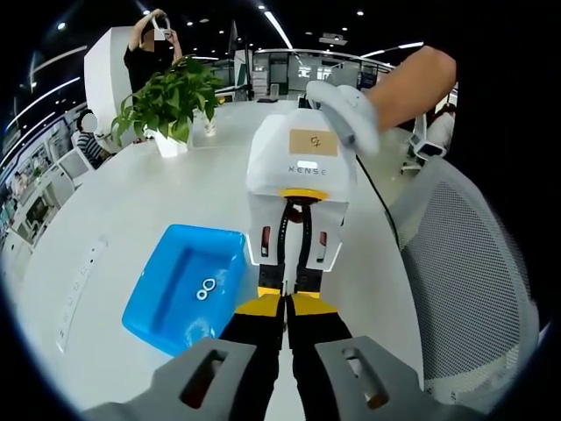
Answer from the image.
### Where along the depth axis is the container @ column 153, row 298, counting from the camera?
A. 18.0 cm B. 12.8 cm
A.

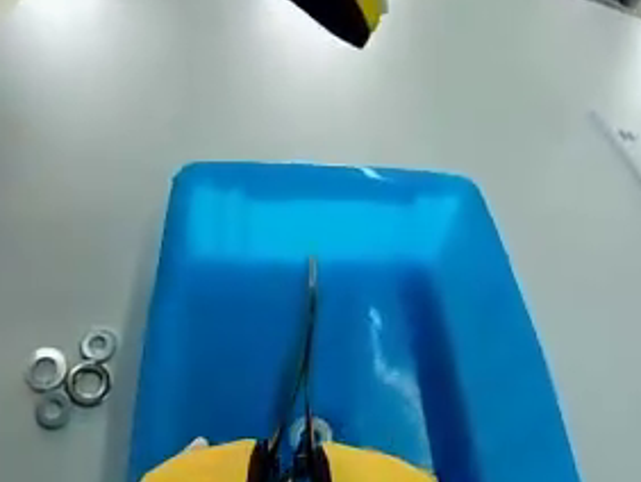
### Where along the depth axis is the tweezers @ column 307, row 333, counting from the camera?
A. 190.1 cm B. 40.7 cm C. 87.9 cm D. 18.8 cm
D.

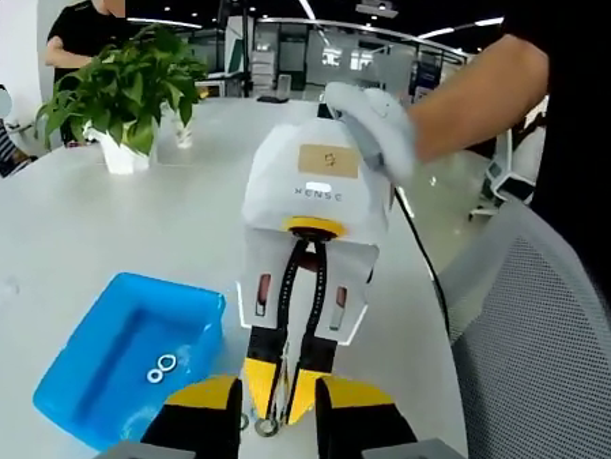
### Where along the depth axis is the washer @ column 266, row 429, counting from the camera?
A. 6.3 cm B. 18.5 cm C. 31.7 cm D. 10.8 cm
B.

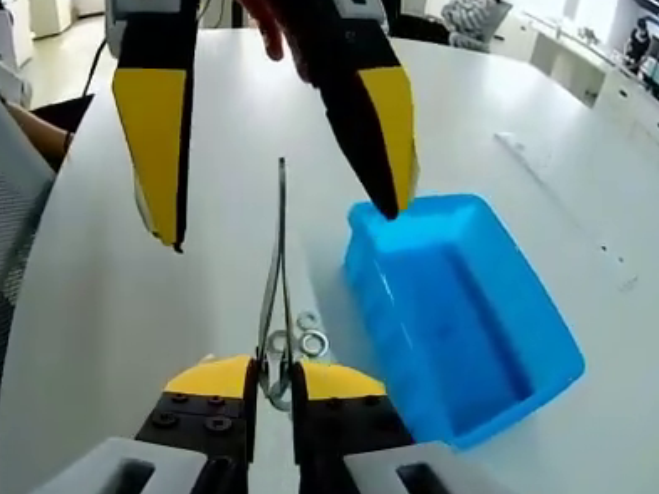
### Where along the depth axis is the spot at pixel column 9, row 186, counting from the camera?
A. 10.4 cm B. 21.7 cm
B.

